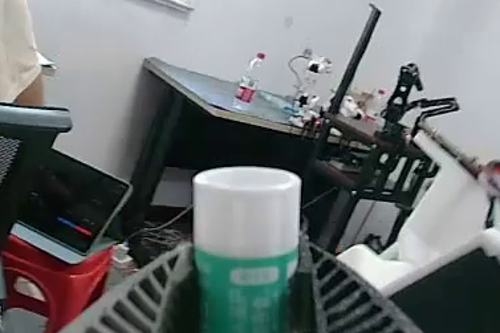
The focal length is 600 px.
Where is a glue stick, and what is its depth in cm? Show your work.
Location: (246, 204)
Endpoints: (202, 311), (288, 311)
Apparent size = 288 - 202 = 86 px
Physical size ≈ 1.7 cm
Distance from the camera = focal length × physical size / apparent size = 600 × 1.7 / 86 = 11.9 cm
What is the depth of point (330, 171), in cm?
232.8
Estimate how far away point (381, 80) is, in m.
3.143
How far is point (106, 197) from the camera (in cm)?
142.6
